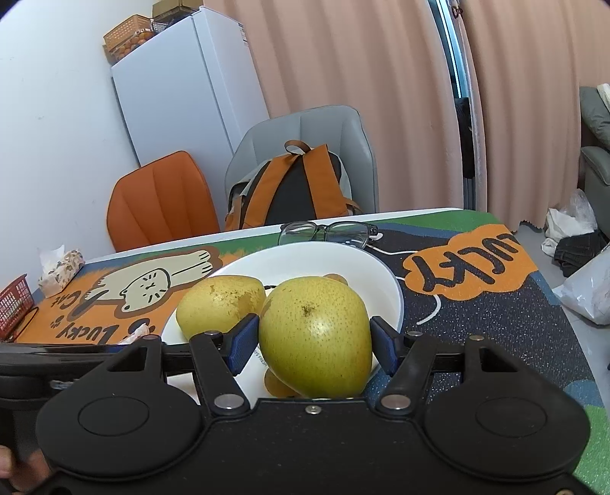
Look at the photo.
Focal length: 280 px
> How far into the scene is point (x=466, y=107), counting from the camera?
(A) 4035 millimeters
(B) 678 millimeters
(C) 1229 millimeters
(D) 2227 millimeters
C
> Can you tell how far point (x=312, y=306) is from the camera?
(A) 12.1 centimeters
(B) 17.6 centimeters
A
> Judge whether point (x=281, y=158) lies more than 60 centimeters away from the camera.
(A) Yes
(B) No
A
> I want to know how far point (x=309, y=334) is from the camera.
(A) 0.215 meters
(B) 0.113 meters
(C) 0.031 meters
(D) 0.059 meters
B
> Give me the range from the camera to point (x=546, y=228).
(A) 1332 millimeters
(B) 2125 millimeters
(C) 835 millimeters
A
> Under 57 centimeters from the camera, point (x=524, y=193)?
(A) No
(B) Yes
A
